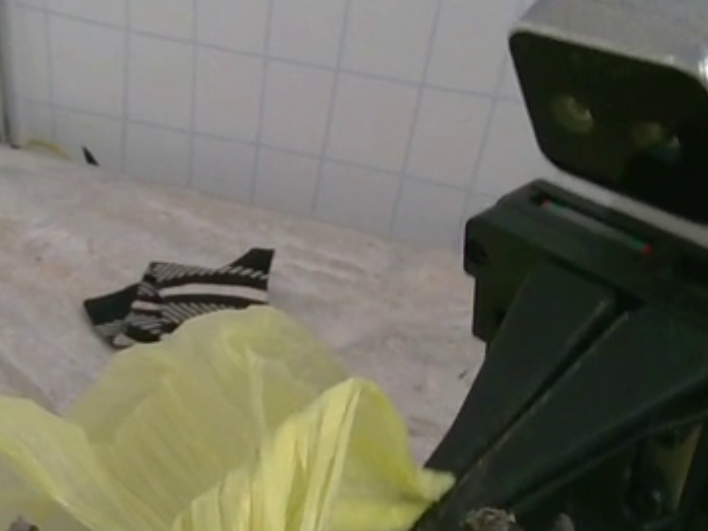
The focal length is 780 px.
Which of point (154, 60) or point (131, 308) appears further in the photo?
point (154, 60)

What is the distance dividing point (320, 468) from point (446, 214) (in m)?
0.64

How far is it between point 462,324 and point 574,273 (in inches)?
16.35

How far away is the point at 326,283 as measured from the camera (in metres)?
0.61

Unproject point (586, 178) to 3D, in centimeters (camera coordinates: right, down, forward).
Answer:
(4.8, -1.8, 16.9)

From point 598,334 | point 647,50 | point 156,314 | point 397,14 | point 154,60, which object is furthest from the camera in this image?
point 154,60

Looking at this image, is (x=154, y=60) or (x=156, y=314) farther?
(x=154, y=60)

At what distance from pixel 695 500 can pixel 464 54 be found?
0.55 metres

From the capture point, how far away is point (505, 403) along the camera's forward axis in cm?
16.2

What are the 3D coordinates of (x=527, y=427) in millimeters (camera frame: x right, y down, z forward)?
(34, 32, 158)

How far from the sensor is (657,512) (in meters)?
0.18

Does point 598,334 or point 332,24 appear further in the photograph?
point 332,24

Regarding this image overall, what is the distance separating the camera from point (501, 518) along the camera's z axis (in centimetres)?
9.1

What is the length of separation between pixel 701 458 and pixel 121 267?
1.611 ft

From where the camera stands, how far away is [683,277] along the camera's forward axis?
6.93 inches

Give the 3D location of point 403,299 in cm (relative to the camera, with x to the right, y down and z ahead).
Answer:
(3.7, 2.6, 61.0)

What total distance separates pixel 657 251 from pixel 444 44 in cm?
53.2

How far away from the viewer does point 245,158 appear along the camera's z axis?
77.6 cm

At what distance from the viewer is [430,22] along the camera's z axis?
678mm

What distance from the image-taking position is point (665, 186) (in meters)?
0.15

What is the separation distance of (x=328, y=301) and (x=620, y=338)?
1.425ft

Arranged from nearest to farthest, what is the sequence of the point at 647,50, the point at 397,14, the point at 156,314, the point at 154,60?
the point at 647,50, the point at 156,314, the point at 397,14, the point at 154,60

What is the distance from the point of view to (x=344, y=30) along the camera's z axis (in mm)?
696
